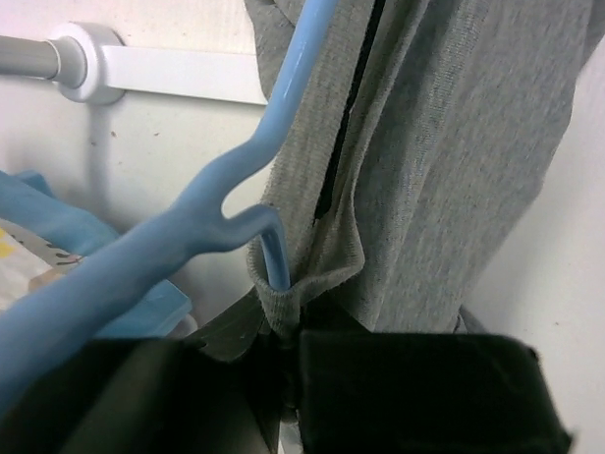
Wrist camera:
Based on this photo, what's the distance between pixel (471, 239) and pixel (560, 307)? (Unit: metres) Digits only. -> 0.070
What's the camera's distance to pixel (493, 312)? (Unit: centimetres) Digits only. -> 22.7
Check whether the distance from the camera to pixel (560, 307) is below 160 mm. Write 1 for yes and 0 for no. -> 0
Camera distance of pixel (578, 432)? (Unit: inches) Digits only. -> 8.7
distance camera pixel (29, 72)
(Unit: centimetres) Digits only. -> 25.2
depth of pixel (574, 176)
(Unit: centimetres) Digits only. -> 19.3
